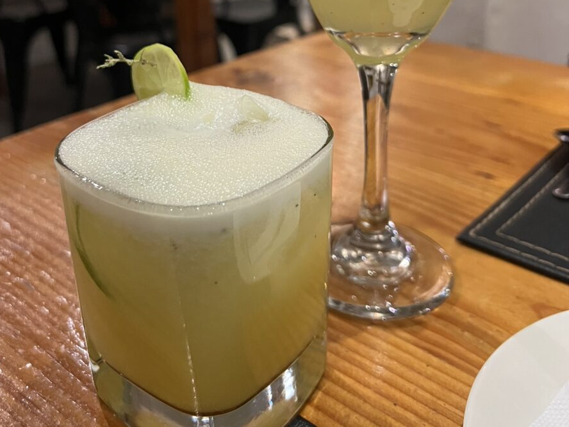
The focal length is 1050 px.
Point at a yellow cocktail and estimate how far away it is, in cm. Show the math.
Pixel: (202, 249)
Edge pixels: (193, 83), (207, 415)
Size in pixels = sqrt((207 - 193)**2 + (415 - 83)**2) = 332 px
Physical size ~ 9.8 cm
Depth = focal length * physical size / size in pixels = 1050 * 9.8 / 332 = 31.0 cm
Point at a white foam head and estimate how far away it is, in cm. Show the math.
Pixel: (194, 146)
Edge pixels: (60, 158), (326, 134)
Size in pixels = sqrt((326 - 60)**2 + (158 - 134)**2) = 267 px
Physical size ~ 8.0 cm
Depth = focal length * physical size / size in pixels = 1050 * 8.0 / 267 = 31.5 cm
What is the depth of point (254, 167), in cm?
30.0
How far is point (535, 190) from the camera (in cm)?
45.4
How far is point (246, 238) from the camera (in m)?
0.30
